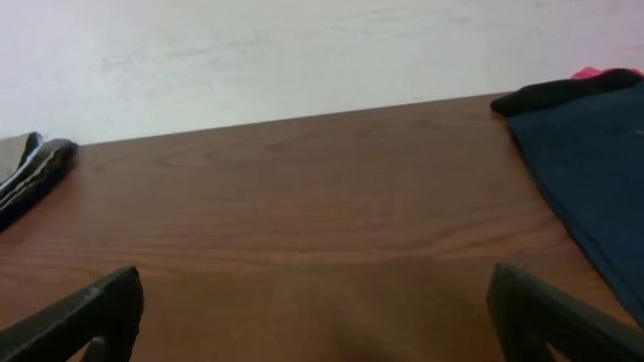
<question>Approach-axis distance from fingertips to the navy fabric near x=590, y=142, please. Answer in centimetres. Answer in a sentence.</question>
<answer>Looking down the gripper's axis, the fingertips are behind the navy fabric near x=590, y=142 by 28.0 centimetres.</answer>
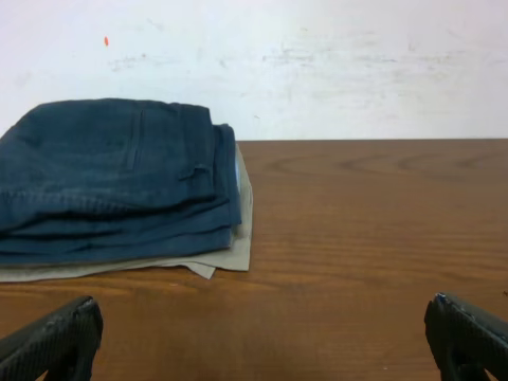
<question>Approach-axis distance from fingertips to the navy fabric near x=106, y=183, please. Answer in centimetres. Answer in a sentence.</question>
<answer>Looking down the gripper's axis, the fingertips are behind the navy fabric near x=106, y=183 by 21.6 centimetres.</answer>
